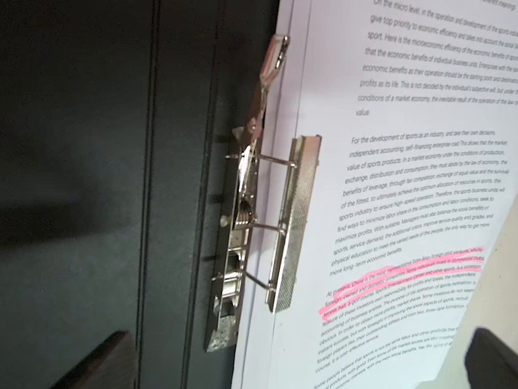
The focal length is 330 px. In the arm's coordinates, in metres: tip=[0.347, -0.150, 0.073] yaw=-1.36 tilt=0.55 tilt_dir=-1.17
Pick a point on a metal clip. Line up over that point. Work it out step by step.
Metal clip: pixel (280, 226)
Going straight down, the gripper lands at: (220, 250)
Gap right in the picture ≈ 0.019 m
Gap up in the picture ≈ 0.013 m
Picture right, in the arm's axes = (cos(yaw), sin(yaw)) = (cos(-1.36), sin(-1.36)) = (0.209, -0.978)
Picture up, in the arm's axes = (-sin(yaw), cos(yaw)) = (0.978, 0.209)
Move = gap right × picture right + gap up × picture up = 0.019 × (0.209, -0.978) + 0.013 × (0.978, 0.209) = (0.017, -0.016) m
Goal = tip + move = (0.347, -0.150) + (0.017, -0.016) = (0.364, -0.166) m
Length of the move = √(0.017² + (-0.016)²) = 0.023 m
Already lined up (within 0.02 m)? 0.023 ≥ 0.02, so no
